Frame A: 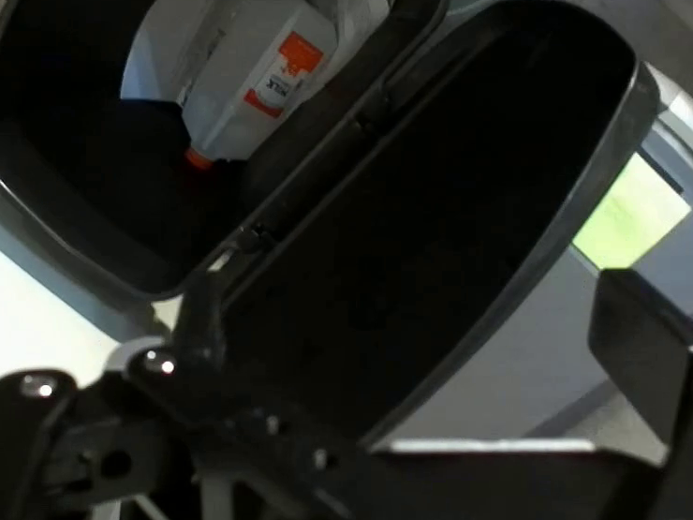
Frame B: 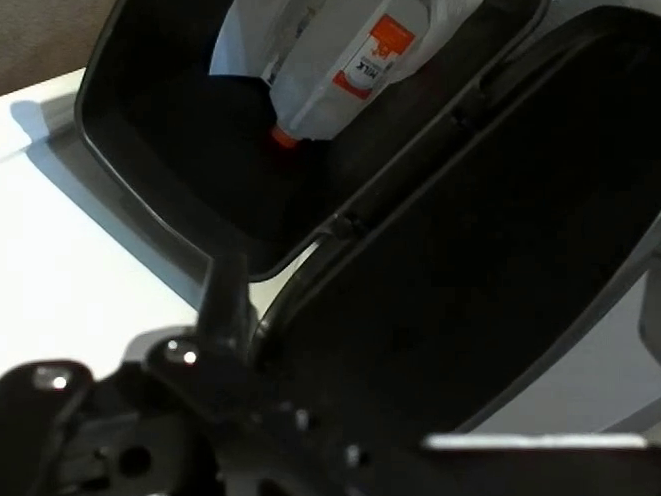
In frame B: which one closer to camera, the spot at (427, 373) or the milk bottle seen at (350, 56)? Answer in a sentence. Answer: The spot at (427, 373) and the milk bottle seen at (350, 56) differ in depth, and the closer of them is the spot at (427, 373).
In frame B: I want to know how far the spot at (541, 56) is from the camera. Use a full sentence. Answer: The distance between the camera and the spot at (541, 56) comes out to 58.6 centimetres.
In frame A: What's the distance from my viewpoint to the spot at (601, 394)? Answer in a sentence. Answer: The estimated depth of the spot at (601, 394) from the camera is 58.7 centimetres.
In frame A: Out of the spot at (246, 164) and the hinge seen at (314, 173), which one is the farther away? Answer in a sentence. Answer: Seen from the camera, of the spot at (246, 164) and the hinge seen at (314, 173) the further one is the spot at (246, 164).
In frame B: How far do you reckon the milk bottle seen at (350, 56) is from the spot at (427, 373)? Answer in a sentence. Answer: The straight-line distance between the milk bottle seen at (350, 56) and the spot at (427, 373) is 51.7 centimetres.
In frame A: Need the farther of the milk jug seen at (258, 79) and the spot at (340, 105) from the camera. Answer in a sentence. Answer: Of the milk jug seen at (258, 79) and the spot at (340, 105), the more distant from the viewpoint is the milk jug seen at (258, 79).
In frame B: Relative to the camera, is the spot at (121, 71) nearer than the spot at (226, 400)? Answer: No
